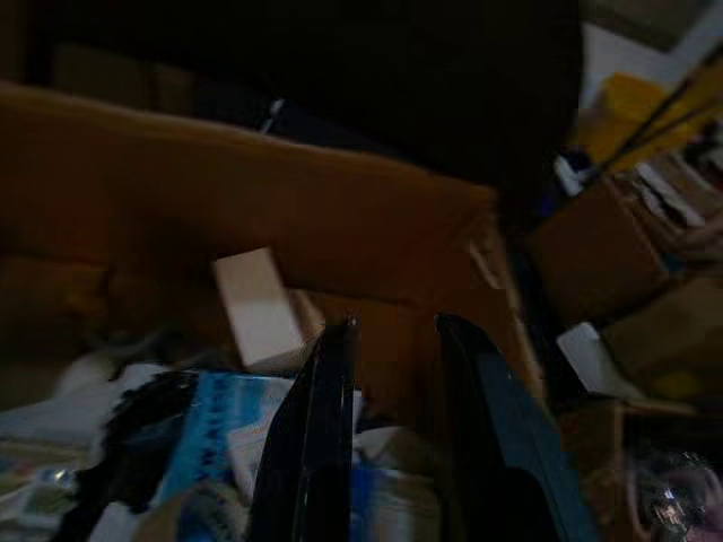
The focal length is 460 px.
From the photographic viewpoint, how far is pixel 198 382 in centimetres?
29.8

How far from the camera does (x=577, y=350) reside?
0.84 metres

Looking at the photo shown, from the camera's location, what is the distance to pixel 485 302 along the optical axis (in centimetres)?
30.2

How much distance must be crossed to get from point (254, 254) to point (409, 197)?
129 mm

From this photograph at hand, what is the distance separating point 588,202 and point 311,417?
0.95m

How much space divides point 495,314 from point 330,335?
21.5 centimetres

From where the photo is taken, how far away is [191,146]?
28.8 cm

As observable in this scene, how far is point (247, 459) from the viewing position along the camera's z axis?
0.27 metres

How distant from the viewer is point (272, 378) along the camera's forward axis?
0.32m

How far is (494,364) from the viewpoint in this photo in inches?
3.23

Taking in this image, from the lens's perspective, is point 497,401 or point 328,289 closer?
point 497,401

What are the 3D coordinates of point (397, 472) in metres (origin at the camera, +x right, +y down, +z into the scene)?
(0.025, 0.143, 0.316)

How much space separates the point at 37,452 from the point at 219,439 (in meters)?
0.11

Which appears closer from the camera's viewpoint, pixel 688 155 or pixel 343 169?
pixel 343 169

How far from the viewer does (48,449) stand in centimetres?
27.3

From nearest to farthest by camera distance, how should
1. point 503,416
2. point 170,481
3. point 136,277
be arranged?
point 503,416, point 170,481, point 136,277

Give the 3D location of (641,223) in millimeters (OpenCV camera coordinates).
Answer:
(501, -75, 822)

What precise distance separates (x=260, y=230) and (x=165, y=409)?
5.67 inches

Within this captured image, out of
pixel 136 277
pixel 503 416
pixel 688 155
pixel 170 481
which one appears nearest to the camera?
pixel 503 416

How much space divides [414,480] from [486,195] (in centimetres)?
20.4

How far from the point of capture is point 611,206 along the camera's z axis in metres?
0.86

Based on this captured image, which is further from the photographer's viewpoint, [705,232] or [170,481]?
[705,232]

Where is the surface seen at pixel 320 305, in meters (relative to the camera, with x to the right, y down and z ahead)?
(-0.037, 0.036, 0.415)
